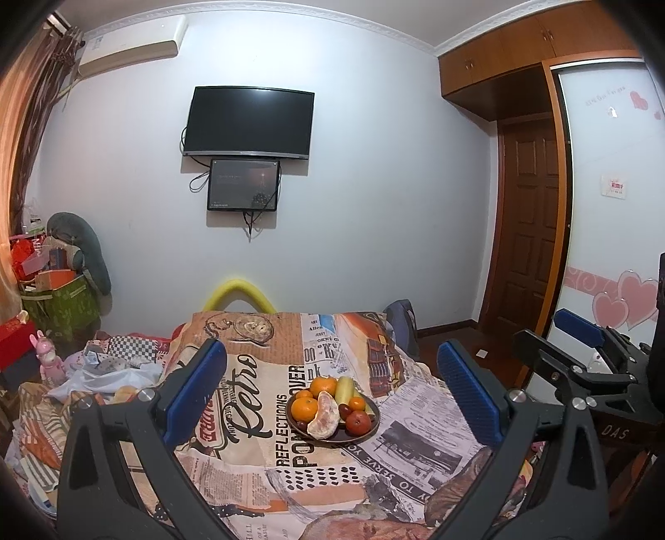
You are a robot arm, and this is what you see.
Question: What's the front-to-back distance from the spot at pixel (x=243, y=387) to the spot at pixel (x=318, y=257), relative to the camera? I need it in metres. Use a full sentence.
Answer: The depth offset of the spot at pixel (x=318, y=257) relative to the spot at pixel (x=243, y=387) is 1.08 m.

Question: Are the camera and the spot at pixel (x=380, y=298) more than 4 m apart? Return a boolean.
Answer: false

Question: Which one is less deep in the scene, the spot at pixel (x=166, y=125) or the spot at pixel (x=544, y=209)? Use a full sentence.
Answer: Between the spot at pixel (x=166, y=125) and the spot at pixel (x=544, y=209), the one closer to the camera is the spot at pixel (x=166, y=125).

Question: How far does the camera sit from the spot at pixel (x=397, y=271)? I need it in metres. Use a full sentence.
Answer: Seen from the camera, the spot at pixel (x=397, y=271) lies at a depth of 1.81 m.

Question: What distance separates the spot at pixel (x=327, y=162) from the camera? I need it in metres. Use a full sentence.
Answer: In this image, the depth of the spot at pixel (x=327, y=162) is roughly 1.47 m.

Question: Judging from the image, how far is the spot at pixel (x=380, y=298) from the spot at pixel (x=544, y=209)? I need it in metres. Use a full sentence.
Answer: The real-world distance between the spot at pixel (x=380, y=298) and the spot at pixel (x=544, y=209) is approximately 1.53 m.

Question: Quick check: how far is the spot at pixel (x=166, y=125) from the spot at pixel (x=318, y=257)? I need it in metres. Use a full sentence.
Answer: The distance from the spot at pixel (x=166, y=125) to the spot at pixel (x=318, y=257) is 1.28 m.

